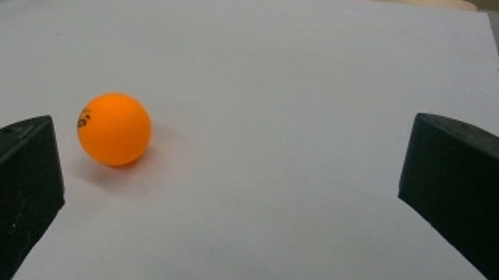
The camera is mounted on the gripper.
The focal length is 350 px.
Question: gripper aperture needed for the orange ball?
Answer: Approximately 1.4 in

